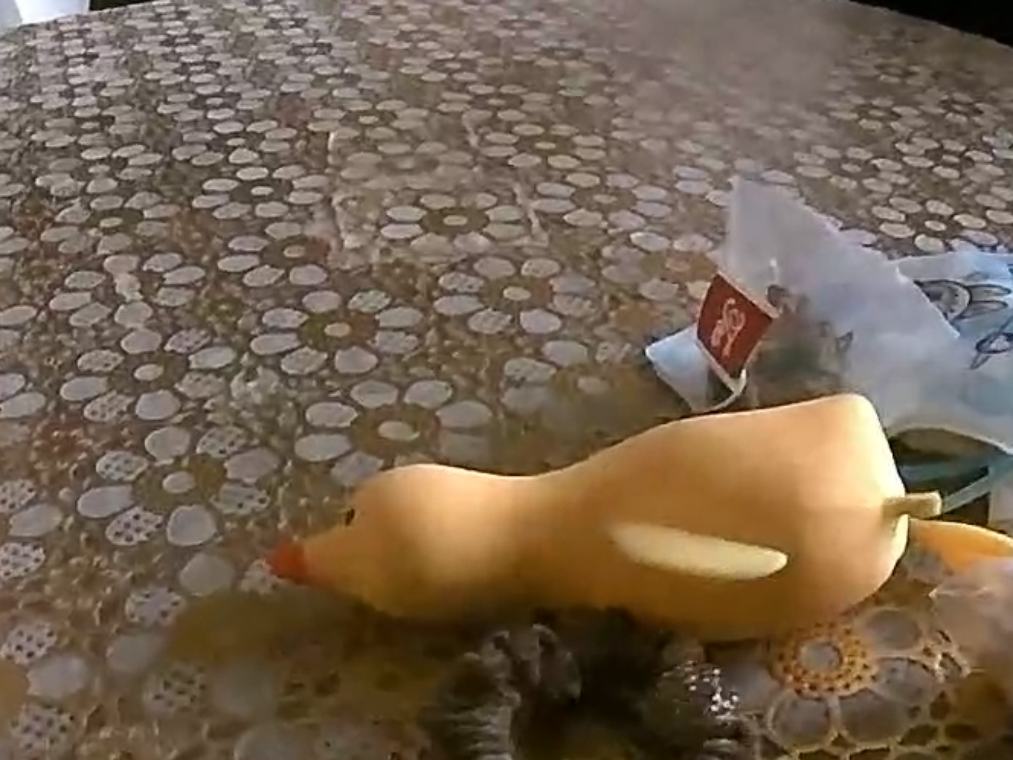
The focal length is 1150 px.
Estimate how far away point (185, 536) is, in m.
0.22
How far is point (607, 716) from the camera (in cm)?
19.1
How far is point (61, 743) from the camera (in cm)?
17.9
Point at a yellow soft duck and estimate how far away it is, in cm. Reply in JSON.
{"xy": [653, 548], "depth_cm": 18.3}
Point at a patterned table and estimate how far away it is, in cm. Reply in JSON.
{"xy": [302, 220], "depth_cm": 32.2}
